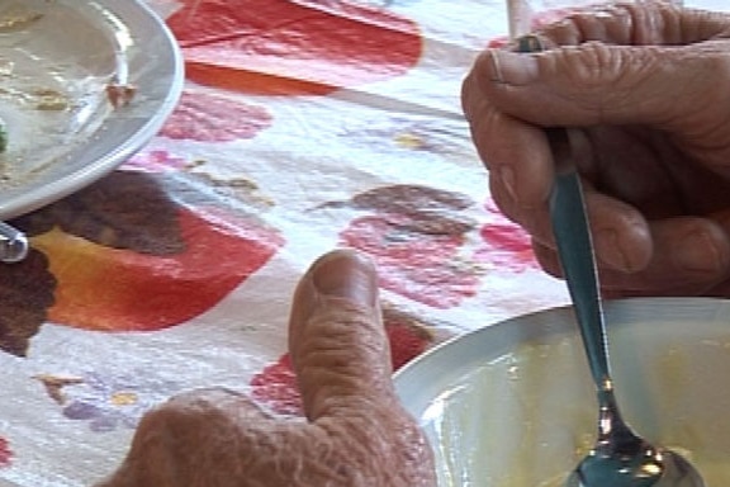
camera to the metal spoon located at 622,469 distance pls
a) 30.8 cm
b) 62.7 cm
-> b
